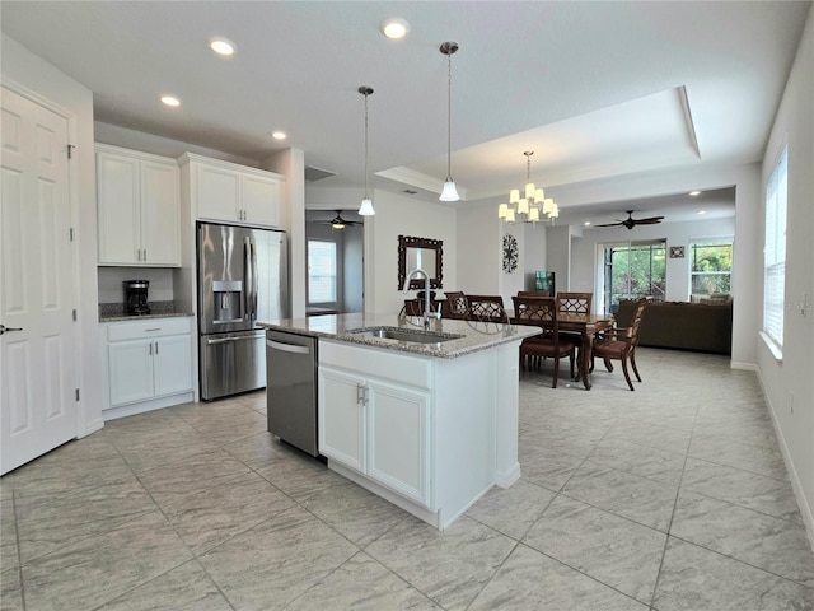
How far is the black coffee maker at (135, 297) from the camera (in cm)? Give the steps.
Opposite edges: (137, 279), (137, 315)
True span ≈ 32.8 cm
Apparent span = 315 - 279 = 36 px
Focal length ≈ 410 px
Distance from the camera = focal length × true span / apparent span = 410 × 32.8 / 36 = 373.6 cm
